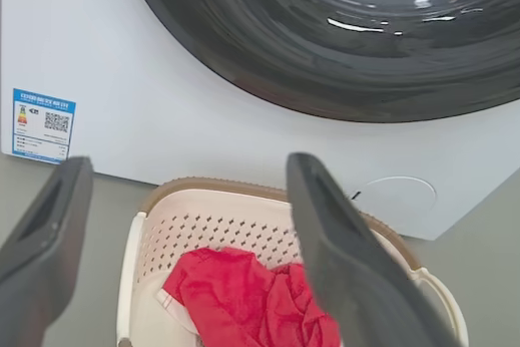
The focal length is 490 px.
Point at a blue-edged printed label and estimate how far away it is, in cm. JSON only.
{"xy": [40, 112], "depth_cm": 60.3}
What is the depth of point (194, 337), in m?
0.54
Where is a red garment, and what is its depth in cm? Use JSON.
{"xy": [263, 325], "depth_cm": 53.5}
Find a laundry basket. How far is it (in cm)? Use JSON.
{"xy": [200, 213], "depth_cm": 54.8}
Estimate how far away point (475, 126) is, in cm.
54.7
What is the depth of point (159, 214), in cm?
51.9
